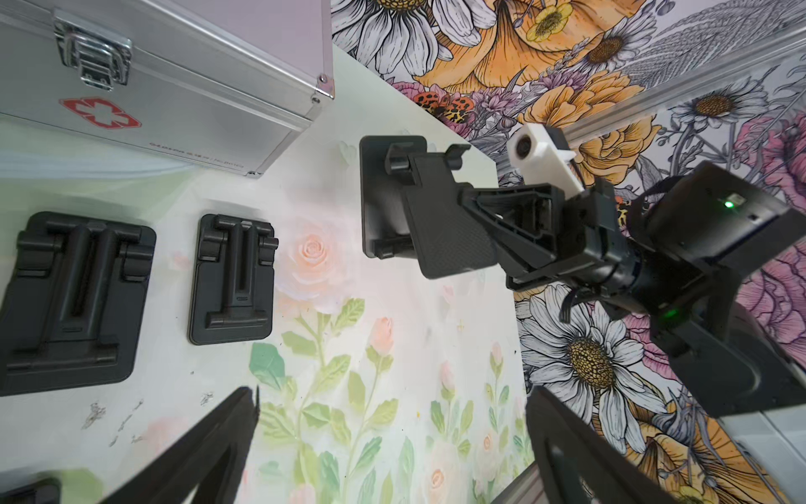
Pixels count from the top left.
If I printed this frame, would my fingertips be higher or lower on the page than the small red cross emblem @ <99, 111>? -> Lower.
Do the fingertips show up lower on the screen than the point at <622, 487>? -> No.
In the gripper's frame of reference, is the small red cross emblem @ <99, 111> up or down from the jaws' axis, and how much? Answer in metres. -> Up: 0.076 m.
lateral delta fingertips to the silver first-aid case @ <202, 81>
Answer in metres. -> Left: 0.126 m.
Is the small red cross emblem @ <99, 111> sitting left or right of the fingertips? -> Left.
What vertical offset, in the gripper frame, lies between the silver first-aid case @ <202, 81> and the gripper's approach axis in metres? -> Up: 0.093 m.
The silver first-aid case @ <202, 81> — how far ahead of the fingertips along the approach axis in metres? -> 0.148 m.
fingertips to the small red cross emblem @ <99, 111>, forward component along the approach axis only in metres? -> 0.158 m.
